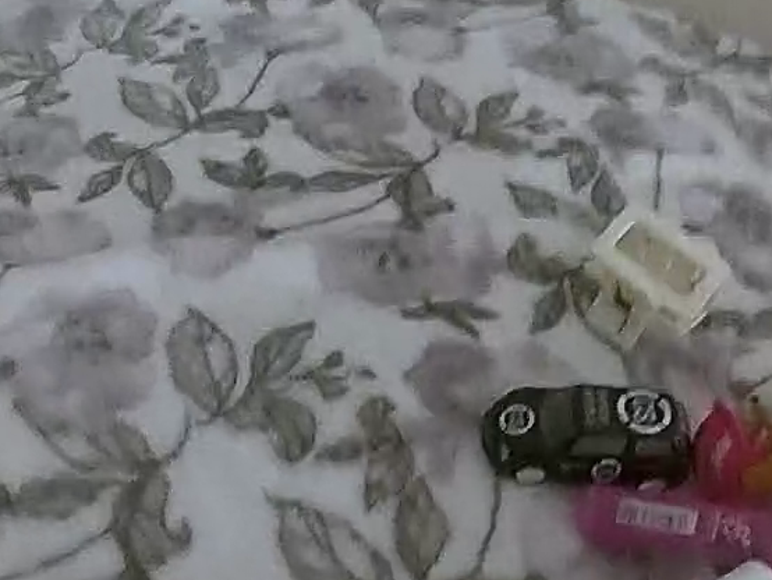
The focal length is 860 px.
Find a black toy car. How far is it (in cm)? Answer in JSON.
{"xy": [539, 432], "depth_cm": 28.9}
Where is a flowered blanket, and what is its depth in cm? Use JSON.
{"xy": [89, 275], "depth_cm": 33.2}
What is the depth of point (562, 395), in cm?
29.4
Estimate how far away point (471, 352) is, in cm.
32.7
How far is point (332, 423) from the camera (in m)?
0.302
